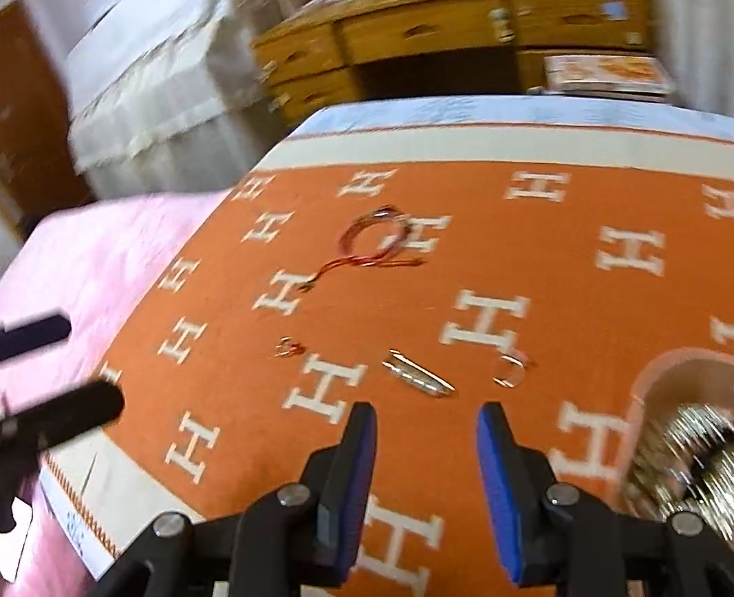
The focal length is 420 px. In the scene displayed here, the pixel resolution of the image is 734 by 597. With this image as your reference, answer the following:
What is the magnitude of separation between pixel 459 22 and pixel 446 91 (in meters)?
0.28

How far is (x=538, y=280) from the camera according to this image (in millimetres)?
268

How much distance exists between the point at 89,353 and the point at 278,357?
59.7cm

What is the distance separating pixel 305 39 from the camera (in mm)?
1098

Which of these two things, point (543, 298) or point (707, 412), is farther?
point (543, 298)

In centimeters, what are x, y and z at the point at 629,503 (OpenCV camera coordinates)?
(12.1, 9.8, 15.3)

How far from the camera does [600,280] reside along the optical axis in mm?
248

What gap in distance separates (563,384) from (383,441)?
0.356ft

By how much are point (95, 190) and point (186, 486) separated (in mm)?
2520

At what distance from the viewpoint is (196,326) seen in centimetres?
37.1

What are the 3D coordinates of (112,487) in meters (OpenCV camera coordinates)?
(-0.223, 0.155, 0.284)

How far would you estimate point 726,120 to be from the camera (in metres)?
0.31

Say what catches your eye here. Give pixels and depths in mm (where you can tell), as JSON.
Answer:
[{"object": "silver clip", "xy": [417, 375], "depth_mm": 255}, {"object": "red cord bracelet", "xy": [380, 244]}, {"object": "small ring", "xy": [506, 382]}, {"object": "small earring", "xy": [290, 348], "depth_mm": 309}]

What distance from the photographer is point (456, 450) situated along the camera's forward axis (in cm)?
21.5

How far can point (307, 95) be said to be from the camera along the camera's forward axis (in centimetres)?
125.3

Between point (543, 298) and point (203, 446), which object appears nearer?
point (543, 298)

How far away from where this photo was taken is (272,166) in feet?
1.76

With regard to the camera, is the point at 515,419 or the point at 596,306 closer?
the point at 515,419
